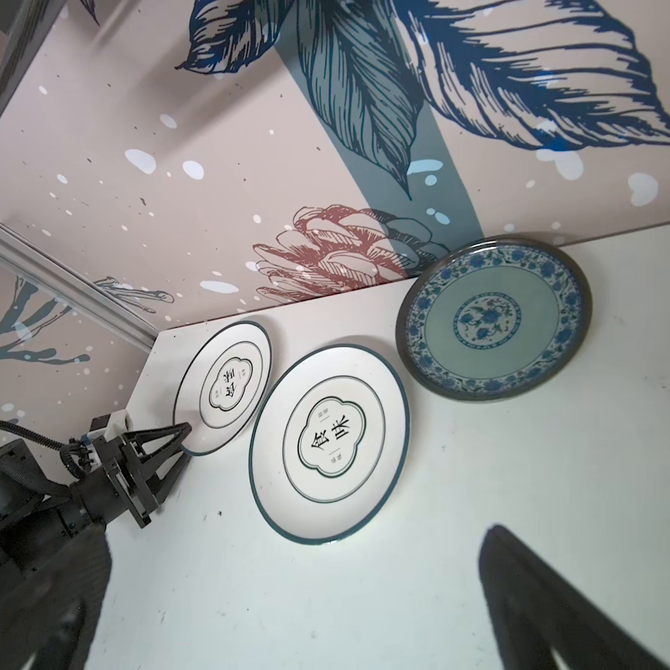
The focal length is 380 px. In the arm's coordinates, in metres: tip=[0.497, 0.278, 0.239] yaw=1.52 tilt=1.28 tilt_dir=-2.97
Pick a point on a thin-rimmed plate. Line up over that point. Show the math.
Thin-rimmed plate: at (224, 382)
Spot straight below the gripper: (513, 630)
Error right in the picture ~ -0.263 m
Error up in the picture ~ 0.271 m
Picture right, in the arm's axes = (cos(yaw), sin(yaw)) = (cos(1.52), sin(1.52)) = (0.051, 0.999)
Picture up, in the arm's axes = (-sin(yaw), cos(yaw)) = (-0.999, 0.051)
Move = error right * picture right + error up * picture up = -0.263 * (0.051, 0.999) + 0.271 * (-0.999, 0.051) = (-0.284, -0.249) m
New position = tip + move = (0.497, 0.278) + (-0.284, -0.249) = (0.213, 0.029) m
Distance to move = sqrt((-0.284)**2 + (-0.249)**2) = 0.378 m
Already lined up (within 0.02 m)? 0.378 >= 0.02, so no
